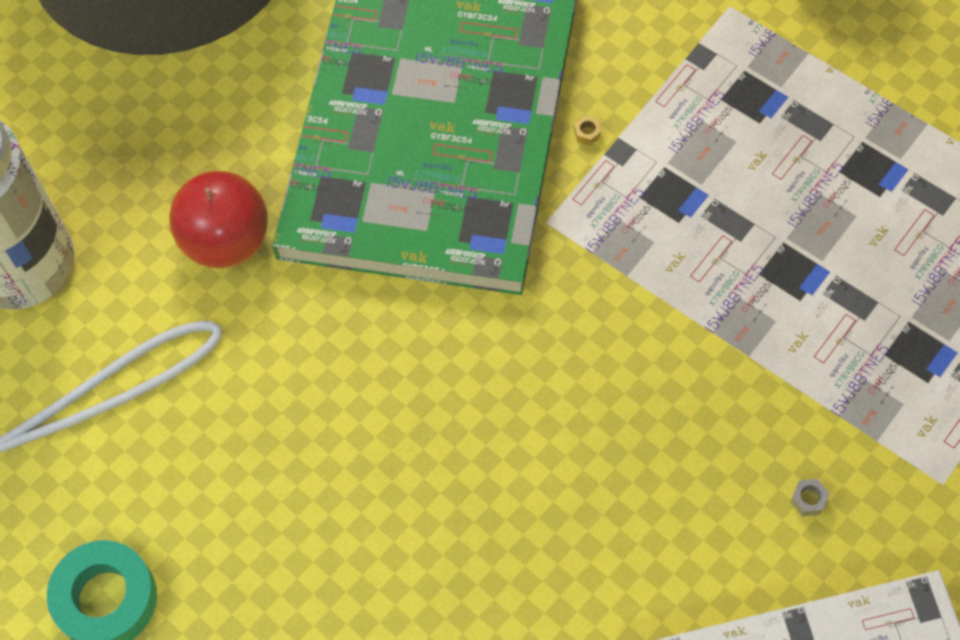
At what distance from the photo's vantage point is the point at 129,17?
1.115 metres

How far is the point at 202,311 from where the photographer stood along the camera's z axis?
1073mm

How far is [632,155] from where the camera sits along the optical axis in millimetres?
1109

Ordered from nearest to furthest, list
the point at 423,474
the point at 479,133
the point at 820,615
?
1. the point at 820,615
2. the point at 423,474
3. the point at 479,133

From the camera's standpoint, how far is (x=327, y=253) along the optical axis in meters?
1.065

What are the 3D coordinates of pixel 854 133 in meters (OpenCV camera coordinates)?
(0.247, -0.123, 1.110)

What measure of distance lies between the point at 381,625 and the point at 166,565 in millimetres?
135

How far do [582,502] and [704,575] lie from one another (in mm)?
84

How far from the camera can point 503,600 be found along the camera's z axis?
987mm

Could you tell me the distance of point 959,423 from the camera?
3.355 feet

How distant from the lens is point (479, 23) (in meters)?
1.134

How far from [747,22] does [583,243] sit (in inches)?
8.04

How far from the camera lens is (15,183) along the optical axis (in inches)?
38.30

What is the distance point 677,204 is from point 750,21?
0.499 ft

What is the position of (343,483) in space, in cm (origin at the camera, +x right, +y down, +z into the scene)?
(-8.3, 9.9, 102.1)

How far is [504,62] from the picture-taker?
112.1 cm

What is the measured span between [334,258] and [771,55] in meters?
0.328

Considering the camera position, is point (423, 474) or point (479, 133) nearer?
point (423, 474)

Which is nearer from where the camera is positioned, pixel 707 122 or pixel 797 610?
pixel 797 610

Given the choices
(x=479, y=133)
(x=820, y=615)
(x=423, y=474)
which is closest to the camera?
(x=820, y=615)

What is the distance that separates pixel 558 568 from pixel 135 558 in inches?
9.79

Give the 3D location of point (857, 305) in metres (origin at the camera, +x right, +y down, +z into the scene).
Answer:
(0.238, -0.009, 1.058)
